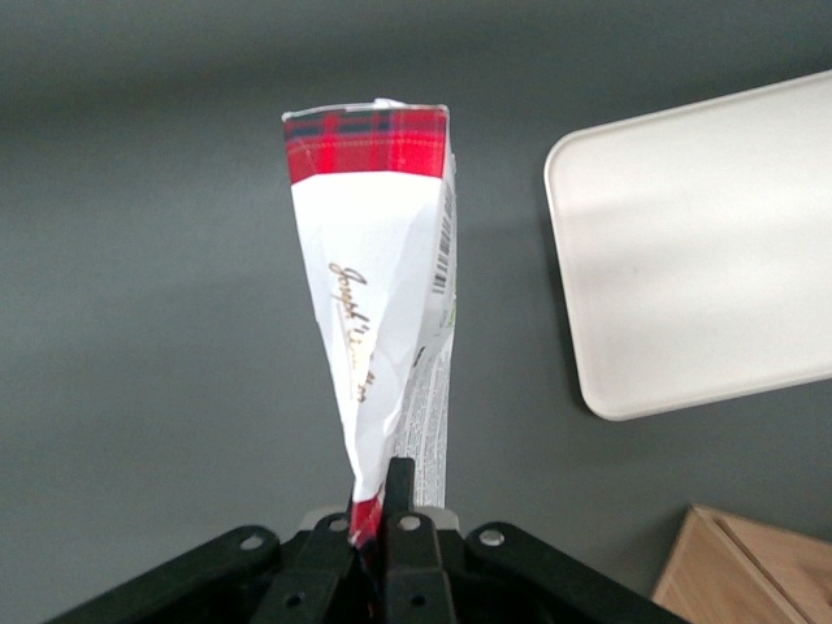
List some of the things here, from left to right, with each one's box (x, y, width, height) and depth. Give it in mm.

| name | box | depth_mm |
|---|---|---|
| white rectangular tray | [545, 72, 287, 348] | 446 |
| wooden box | [654, 507, 178, 117] | 441 |

